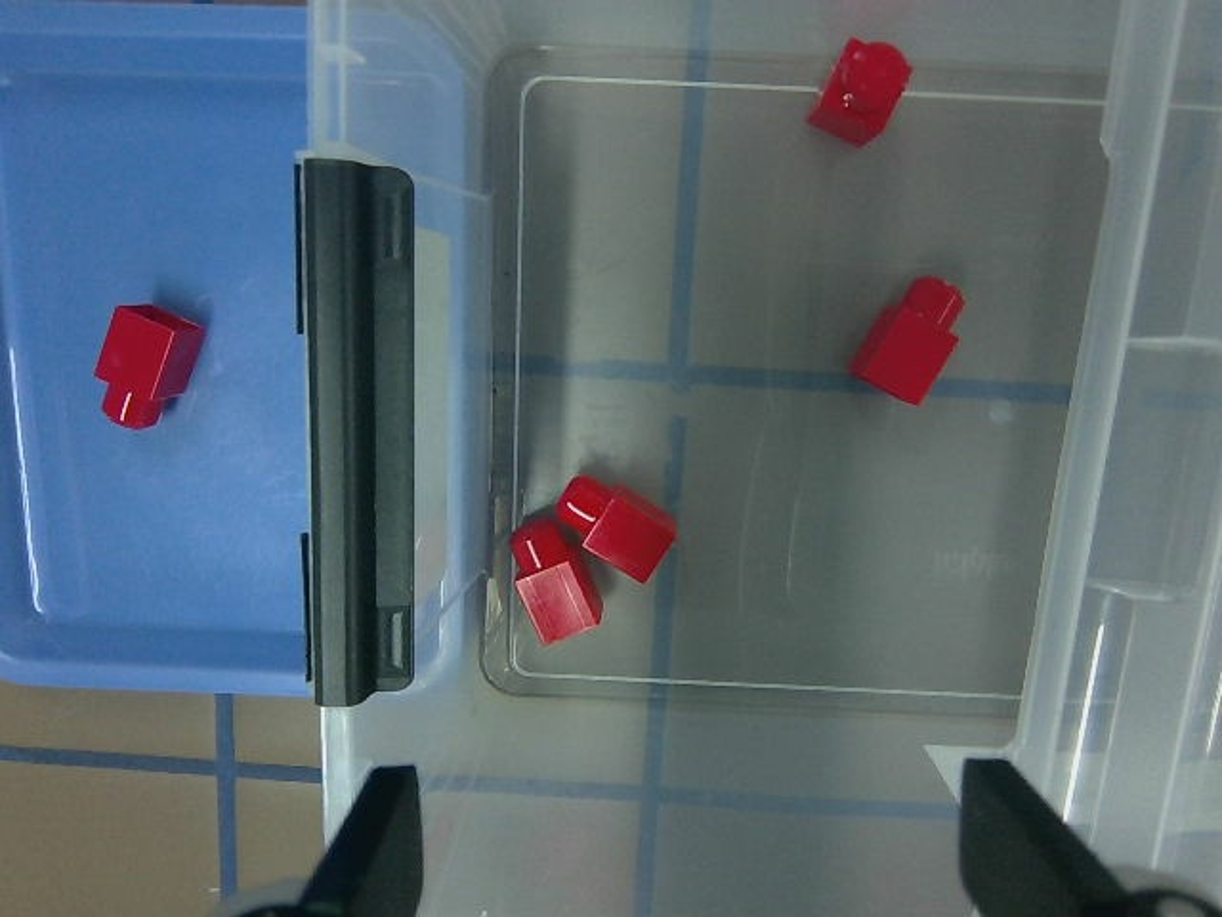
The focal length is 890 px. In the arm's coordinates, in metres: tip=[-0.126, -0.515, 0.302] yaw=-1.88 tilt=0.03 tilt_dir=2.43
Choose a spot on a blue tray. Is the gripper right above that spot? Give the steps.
Blue tray: pixel (155, 119)
Going straight down, the gripper lands at: (651, 492)
Error right in the image ~ -0.235 m
Error up in the image ~ 0.189 m
Image right, in the arm's axes = (cos(yaw), sin(yaw)) = (cos(-1.88), sin(-1.88)) = (-0.304, -0.953)
Image up, in the arm's axes = (-sin(yaw), cos(yaw)) = (0.953, -0.304)
Move = error right * image right + error up * image up = -0.235 * (-0.304, -0.953) + 0.189 * (0.953, -0.304) = (0.252, 0.166) m
Target = tip + move = (-0.126, -0.515) + (0.252, 0.166) = (0.126, -0.349) m
Distance to move = sqrt(0.252**2 + 0.166**2) = 0.302 m
Lined up (within 0.02 m)? 0.302 >= 0.02, so no
